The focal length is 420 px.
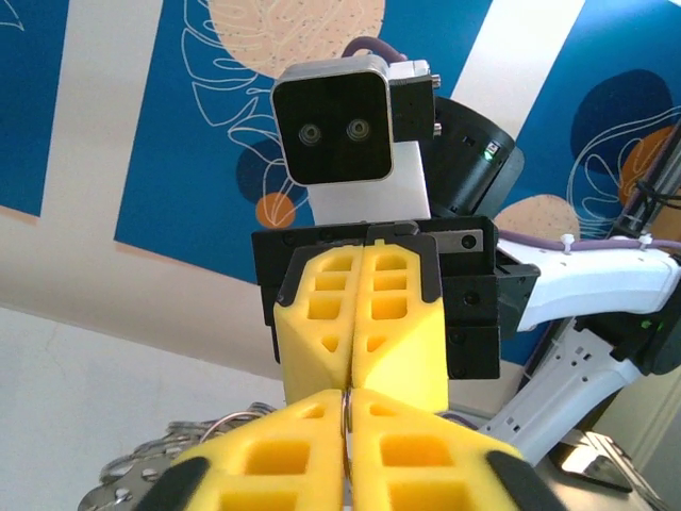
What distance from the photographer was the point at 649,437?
1889 millimetres

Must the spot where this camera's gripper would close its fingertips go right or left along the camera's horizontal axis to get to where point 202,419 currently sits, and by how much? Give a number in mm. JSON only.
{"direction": "left", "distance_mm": 193}

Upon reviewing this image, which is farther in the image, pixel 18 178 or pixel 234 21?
pixel 18 178

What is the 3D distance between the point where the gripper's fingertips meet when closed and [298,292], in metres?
0.046

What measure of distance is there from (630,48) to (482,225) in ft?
2.085

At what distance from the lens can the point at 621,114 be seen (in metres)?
0.641

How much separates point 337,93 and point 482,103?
0.544 meters

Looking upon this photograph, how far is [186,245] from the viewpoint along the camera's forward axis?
2.222 feet

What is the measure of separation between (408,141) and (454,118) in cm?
7.8

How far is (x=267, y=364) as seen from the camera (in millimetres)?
769

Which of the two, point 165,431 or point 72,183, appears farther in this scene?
point 72,183

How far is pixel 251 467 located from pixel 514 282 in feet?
0.822

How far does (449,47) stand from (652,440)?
212.7 centimetres

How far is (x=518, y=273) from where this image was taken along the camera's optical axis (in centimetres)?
28.8

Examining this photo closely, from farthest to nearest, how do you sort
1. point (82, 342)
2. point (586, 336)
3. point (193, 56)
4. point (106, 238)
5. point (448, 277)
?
point (106, 238) > point (82, 342) > point (193, 56) > point (586, 336) > point (448, 277)

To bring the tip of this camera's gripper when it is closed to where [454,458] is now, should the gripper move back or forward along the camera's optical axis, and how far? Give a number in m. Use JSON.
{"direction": "back", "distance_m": 0.030}

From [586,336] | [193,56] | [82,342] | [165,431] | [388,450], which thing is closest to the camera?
[388,450]

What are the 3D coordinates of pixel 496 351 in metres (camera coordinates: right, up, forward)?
(0.065, -0.041, 0.174)

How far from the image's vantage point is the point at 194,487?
0.057m

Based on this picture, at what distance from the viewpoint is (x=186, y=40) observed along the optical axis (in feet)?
1.869

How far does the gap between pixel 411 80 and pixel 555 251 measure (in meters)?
0.252

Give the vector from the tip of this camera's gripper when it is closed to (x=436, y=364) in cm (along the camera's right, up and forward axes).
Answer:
(2.5, 0.5, 2.1)

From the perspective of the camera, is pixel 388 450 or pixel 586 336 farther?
pixel 586 336

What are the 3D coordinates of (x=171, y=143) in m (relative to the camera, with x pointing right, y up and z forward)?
(-0.251, 0.165, 0.618)

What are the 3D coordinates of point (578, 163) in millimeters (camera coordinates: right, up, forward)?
(381, 147, 667)

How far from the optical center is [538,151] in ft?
2.150

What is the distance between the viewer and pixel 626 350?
401 millimetres
